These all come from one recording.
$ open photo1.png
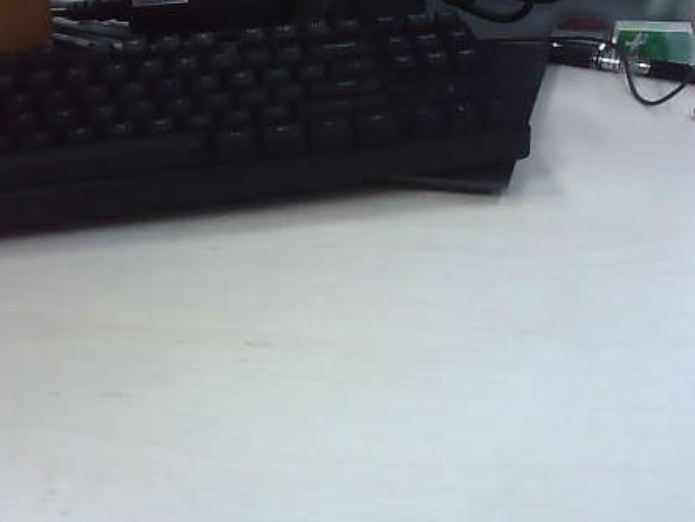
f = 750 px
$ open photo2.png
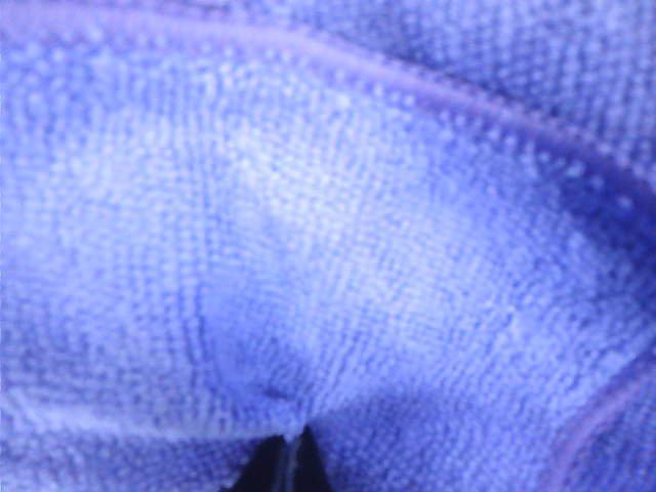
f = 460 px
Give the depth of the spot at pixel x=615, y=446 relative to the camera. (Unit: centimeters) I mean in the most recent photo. 9.1
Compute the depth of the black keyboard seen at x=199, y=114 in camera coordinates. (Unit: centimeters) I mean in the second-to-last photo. 40.3
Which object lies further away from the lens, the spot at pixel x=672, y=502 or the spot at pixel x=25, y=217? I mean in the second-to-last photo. spot at pixel x=25, y=217
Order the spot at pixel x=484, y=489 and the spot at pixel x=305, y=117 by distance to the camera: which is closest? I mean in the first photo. spot at pixel x=484, y=489
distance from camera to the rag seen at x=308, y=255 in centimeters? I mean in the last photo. 9.4
